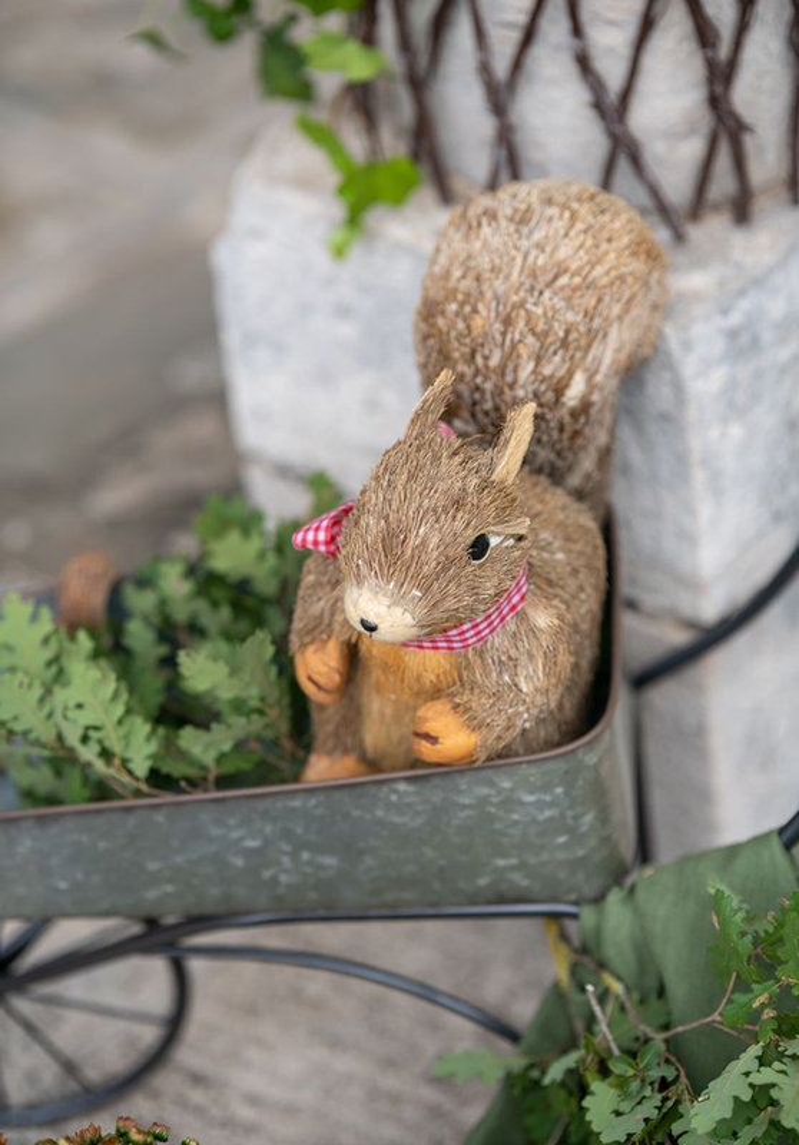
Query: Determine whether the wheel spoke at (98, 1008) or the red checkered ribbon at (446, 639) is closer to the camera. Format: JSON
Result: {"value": "red checkered ribbon"}
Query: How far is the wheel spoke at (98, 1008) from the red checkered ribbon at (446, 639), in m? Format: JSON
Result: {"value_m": 0.466}
